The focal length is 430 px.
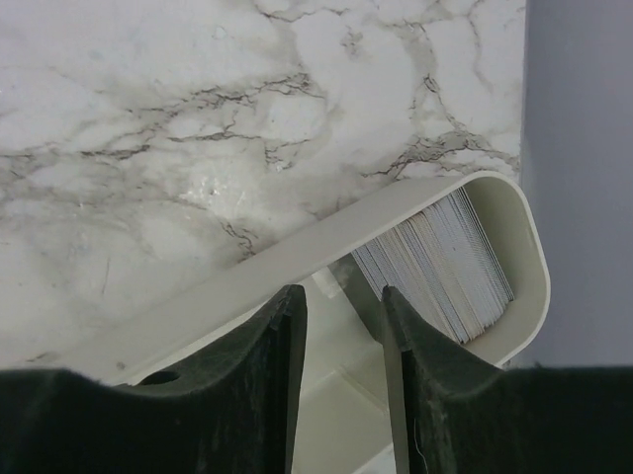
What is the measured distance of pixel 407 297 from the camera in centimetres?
22.6

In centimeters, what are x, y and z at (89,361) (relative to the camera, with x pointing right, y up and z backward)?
(-9.8, -5.4, -19.4)

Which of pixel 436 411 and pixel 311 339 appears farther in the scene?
pixel 311 339

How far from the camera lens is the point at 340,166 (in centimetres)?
26.5

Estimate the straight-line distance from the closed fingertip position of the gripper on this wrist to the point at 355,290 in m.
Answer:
0.12

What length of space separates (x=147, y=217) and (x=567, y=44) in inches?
12.39

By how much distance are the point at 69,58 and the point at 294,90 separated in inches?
4.32

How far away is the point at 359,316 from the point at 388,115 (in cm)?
13.1

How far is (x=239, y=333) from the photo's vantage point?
0.10 meters

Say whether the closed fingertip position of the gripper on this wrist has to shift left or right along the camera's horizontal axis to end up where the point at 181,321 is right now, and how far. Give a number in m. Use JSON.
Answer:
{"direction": "left", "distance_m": 0.068}

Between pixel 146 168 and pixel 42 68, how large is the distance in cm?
6.1

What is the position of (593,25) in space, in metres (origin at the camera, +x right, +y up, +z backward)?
(0.196, 0.150, -0.284)

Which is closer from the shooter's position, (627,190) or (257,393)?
(257,393)

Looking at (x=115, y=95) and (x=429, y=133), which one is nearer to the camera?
(x=115, y=95)

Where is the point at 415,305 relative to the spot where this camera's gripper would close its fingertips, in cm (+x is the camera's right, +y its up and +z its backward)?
(4.5, -1.7, -7.9)

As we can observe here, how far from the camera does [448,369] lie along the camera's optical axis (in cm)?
7.3

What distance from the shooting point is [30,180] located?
211 mm

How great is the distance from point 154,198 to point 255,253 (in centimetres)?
6.0

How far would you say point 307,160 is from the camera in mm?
257

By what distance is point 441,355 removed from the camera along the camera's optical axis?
0.08 metres

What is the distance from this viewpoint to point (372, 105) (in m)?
0.27

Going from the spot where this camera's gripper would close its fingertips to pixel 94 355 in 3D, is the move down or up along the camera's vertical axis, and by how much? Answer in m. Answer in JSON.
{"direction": "down", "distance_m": 0.033}

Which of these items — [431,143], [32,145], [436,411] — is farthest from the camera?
[431,143]

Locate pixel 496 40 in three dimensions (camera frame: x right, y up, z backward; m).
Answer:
(0.129, 0.141, -0.297)

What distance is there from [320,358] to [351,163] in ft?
0.41

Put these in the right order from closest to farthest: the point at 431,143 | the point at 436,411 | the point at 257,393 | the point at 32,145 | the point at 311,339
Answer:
the point at 436,411
the point at 257,393
the point at 32,145
the point at 311,339
the point at 431,143

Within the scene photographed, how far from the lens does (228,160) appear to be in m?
0.24
